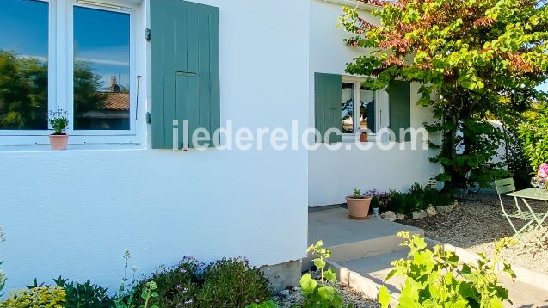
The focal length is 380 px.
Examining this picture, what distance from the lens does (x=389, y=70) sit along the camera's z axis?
7059 millimetres

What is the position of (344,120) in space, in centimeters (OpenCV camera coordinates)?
(152, -70, 779)

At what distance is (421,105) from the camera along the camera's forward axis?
7.70 metres

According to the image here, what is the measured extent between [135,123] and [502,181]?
547 cm

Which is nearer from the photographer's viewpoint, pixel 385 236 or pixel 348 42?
pixel 385 236

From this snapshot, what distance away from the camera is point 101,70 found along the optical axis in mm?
3660

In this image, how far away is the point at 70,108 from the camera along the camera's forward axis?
3.53 metres

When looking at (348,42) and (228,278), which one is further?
(348,42)

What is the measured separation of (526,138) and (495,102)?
228 centimetres

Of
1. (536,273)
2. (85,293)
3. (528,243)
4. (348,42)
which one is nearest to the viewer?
(85,293)

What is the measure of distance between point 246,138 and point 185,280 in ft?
4.92

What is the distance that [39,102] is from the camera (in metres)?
3.45

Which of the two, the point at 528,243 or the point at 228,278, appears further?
the point at 528,243

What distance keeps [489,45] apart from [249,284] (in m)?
5.57

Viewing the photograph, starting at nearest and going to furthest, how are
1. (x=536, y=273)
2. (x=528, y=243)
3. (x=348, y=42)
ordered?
1. (x=536, y=273)
2. (x=528, y=243)
3. (x=348, y=42)

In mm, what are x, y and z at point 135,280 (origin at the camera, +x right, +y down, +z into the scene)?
(-1238, 1146, 3589)

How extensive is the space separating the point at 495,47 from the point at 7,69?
21.6 feet

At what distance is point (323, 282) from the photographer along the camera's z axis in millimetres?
3945

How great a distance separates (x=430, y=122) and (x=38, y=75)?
751cm

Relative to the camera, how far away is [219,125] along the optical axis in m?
3.88

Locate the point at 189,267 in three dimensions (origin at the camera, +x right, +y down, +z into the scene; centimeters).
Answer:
(-77, 107, 367)

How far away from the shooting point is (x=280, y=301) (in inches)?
161

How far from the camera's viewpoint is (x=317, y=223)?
245 inches
